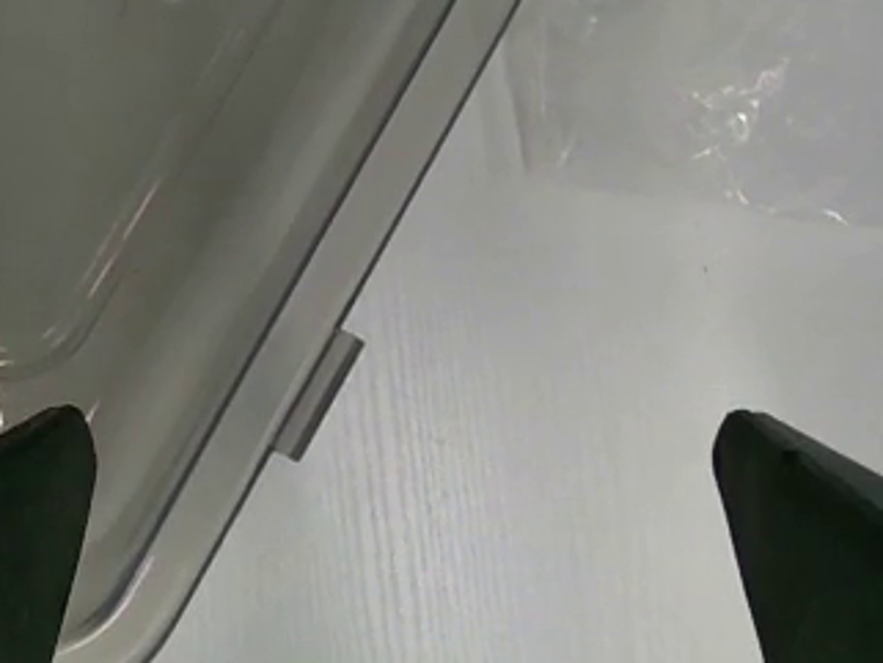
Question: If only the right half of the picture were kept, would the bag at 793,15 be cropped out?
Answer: No

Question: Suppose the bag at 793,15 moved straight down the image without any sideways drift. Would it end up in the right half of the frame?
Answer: Yes

